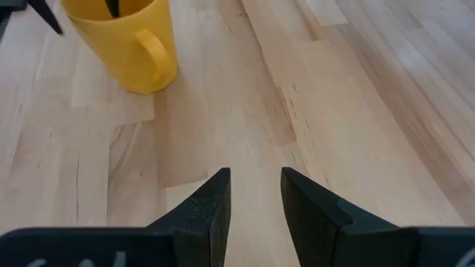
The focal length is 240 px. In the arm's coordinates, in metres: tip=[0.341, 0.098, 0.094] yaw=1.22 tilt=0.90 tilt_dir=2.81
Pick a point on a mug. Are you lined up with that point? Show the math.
Mug: pixel (122, 44)
Spot straight below the gripper: (250, 223)
Offset right in the picture ≈ -0.110 m
Offset up in the picture ≈ 0.135 m
Picture right, in the arm's axes = (cos(yaw), sin(yaw)) = (cos(1.22), sin(1.22)) = (0.344, 0.939)
Picture up, in the arm's axes = (-sin(yaw), cos(yaw)) = (-0.939, 0.344)
Move = offset right * picture right + offset up * picture up = -0.110 * (0.344, 0.939) + 0.135 * (-0.939, 0.344) = (-0.165, -0.057) m
Goal = tip + move = (0.341, 0.098) + (-0.165, -0.057) = (0.176, 0.041) m
Distance to move = sqrt((-0.165)^2 + (-0.057)^2) = 0.175 m
Lined up (within 0.02 m)? 0.175 >= 0.02, so no
